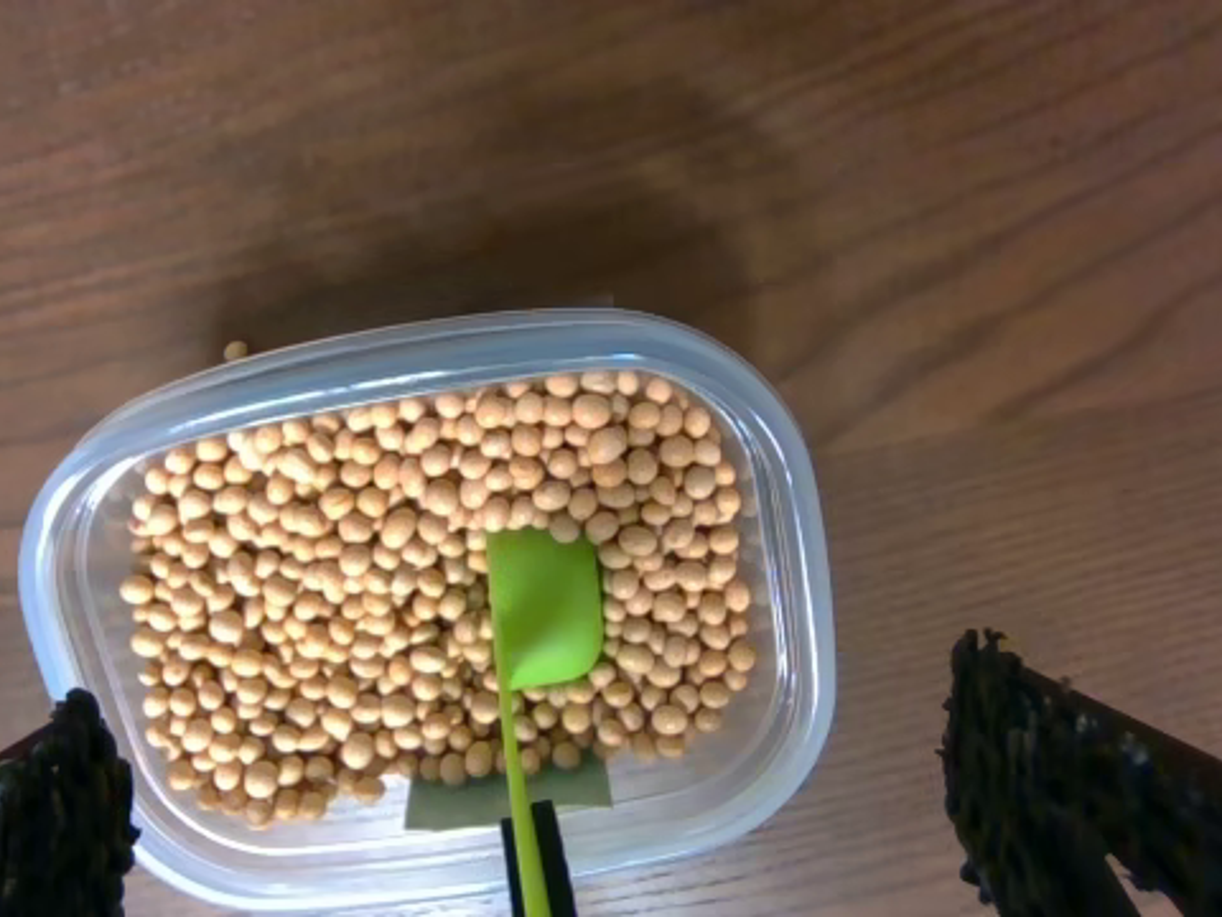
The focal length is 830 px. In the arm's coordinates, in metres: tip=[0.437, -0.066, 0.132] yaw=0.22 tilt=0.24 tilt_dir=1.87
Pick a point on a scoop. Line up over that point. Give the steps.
Scoop: at (543, 571)
Going straight down, the gripper lands at: (513, 542)
Gap right in the picture ≈ 0.007 m
Gap up in the picture ≈ -0.006 m
Picture right, in the arm's axes = (cos(yaw), sin(yaw)) = (cos(0.22), sin(0.22)) = (0.976, 0.218)
Picture up, in the arm's axes = (-sin(yaw), cos(yaw)) = (-0.218, 0.976)
Move = gap right * picture right + gap up * picture up = 0.007 * (0.976, 0.218) + (-0.006) * (-0.218, 0.976) = (0.008, -0.004) m
Target = tip + move = (0.437, -0.066) + (0.008, -0.004) = (0.445, -0.070) m
Distance to move = sqrt(0.008^2 + (-0.004)^2) = 0.009 m
Lined up already (within 0.02 m)? 0.009 < 0.02, so yes
